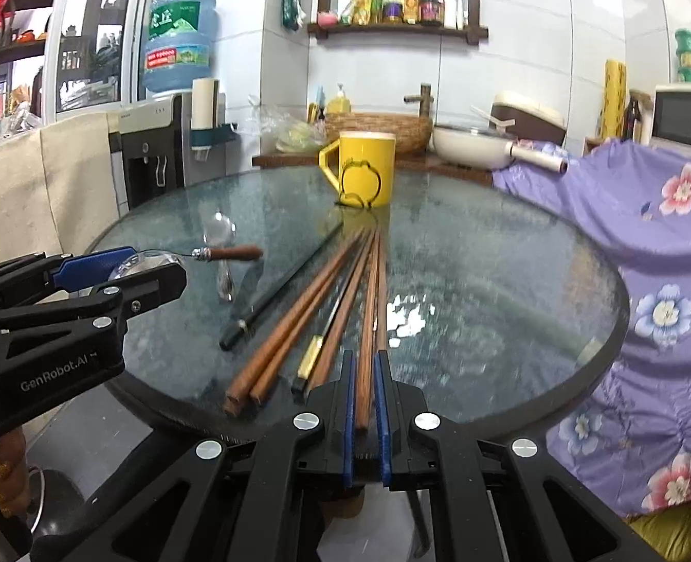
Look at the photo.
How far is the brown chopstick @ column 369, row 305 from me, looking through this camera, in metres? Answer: 0.227m
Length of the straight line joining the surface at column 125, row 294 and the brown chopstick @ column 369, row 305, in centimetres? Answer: 16.1cm
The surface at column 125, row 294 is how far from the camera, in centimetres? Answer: 10.9cm
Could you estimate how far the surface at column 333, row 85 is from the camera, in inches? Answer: 49.0in
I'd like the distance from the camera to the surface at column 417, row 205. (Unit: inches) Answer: 19.0in
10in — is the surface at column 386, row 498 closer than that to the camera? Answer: no
